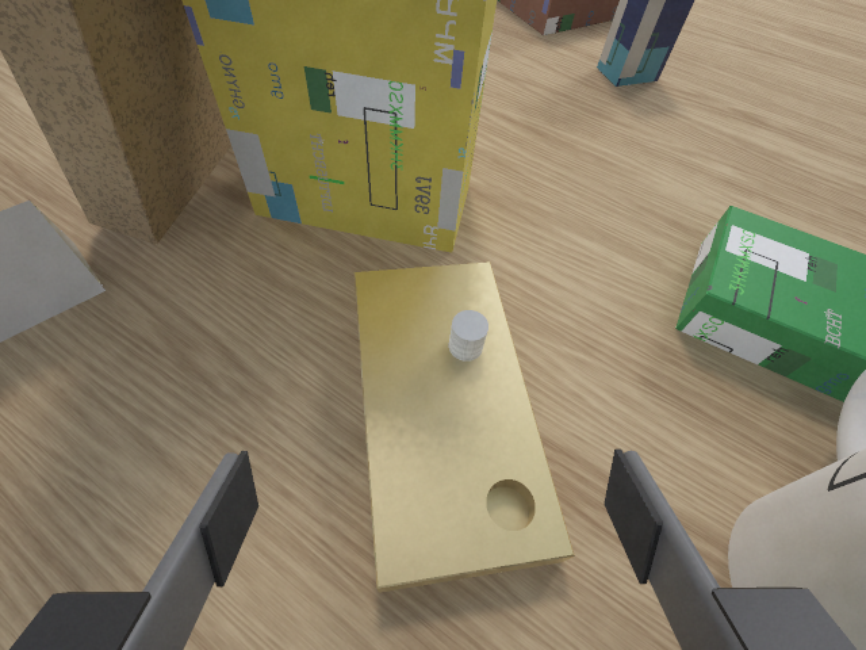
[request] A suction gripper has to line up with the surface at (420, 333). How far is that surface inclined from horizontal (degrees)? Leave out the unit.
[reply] 0
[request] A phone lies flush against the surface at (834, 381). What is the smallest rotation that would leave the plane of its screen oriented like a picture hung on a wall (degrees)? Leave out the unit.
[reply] 0
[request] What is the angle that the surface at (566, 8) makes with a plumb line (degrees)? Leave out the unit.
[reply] 0
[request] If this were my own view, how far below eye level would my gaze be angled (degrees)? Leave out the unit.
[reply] 56
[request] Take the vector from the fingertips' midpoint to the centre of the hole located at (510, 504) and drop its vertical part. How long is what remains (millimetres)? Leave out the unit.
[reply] 31
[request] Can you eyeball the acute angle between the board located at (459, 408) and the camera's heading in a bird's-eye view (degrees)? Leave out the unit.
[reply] 13
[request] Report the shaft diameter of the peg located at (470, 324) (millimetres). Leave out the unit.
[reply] 14
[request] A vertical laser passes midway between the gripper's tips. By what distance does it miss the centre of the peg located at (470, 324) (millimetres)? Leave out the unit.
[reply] 71
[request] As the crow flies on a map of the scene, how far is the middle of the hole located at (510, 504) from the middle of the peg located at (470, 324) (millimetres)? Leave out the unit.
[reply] 62
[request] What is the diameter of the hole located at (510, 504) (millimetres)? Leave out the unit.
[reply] 16
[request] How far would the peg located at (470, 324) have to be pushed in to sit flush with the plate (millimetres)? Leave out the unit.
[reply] 15
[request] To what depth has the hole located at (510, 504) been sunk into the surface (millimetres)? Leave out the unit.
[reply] 9
